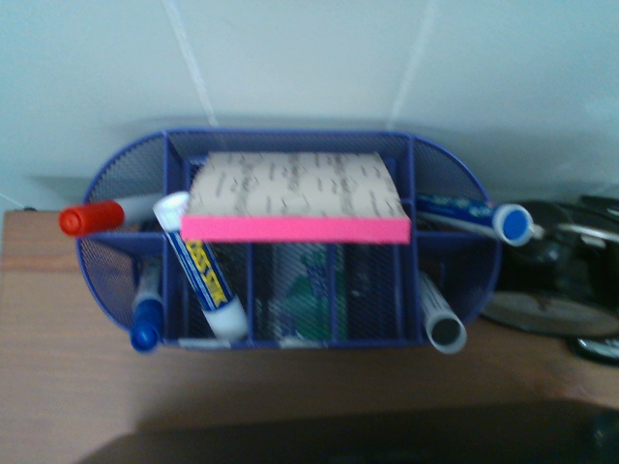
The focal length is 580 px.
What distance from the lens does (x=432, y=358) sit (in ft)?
1.35

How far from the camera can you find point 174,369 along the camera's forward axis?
15.87 inches

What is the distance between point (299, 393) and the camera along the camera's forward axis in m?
0.40

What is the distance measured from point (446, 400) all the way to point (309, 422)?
9.6 centimetres

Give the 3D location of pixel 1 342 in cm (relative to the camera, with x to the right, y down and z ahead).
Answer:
(-20.9, 7.9, 40.1)

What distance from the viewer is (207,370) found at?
1.326 ft

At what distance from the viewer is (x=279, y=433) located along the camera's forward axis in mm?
379

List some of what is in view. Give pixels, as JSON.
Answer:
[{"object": "blue mesh organiser", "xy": [290, 290]}]

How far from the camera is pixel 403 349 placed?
1.355 ft

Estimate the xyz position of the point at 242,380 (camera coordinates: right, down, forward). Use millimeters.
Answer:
(-47, 106, 404)

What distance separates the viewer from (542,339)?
419mm

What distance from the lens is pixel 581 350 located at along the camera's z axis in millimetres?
418
